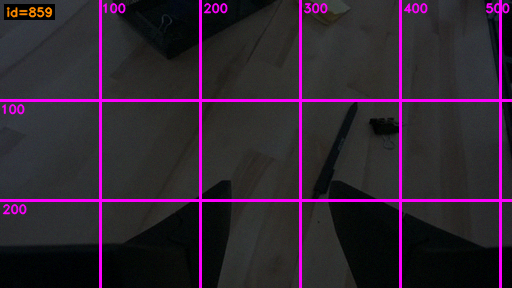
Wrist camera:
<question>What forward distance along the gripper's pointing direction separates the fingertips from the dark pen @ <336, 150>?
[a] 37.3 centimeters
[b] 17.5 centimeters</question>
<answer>b</answer>
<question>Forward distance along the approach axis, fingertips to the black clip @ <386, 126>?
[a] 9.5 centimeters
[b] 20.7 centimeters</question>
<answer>b</answer>
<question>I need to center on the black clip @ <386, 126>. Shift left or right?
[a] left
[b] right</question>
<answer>b</answer>
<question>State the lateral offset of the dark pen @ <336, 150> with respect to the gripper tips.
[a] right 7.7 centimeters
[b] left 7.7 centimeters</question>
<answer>a</answer>
